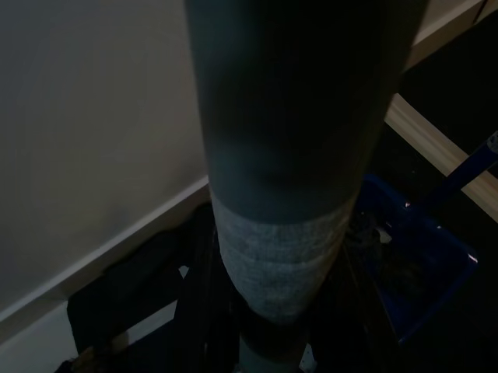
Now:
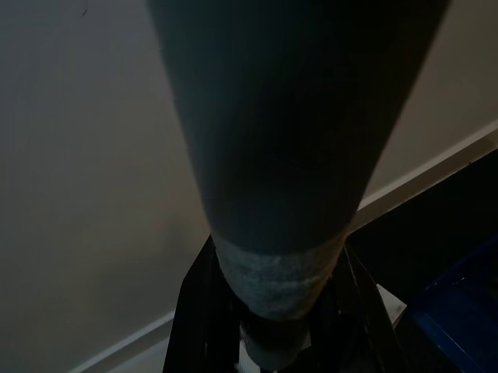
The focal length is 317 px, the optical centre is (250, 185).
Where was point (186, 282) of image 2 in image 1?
on the gripper
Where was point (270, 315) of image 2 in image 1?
on the gripper
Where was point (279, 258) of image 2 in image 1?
on the gripper
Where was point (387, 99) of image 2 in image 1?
on the gripper
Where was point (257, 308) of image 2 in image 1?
on the gripper
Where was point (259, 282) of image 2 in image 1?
on the gripper
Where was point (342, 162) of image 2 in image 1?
on the gripper
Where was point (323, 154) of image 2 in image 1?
on the gripper
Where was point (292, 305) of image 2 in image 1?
on the gripper
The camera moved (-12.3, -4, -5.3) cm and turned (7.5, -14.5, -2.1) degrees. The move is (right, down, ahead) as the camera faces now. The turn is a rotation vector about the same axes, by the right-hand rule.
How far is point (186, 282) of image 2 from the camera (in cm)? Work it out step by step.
In image 1: it moves with the camera, so can't triangulate
Depth ≈ 7.3 cm
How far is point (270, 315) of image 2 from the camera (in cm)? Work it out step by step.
In image 1: it moves with the camera, so can't triangulate
Depth ≈ 6.7 cm
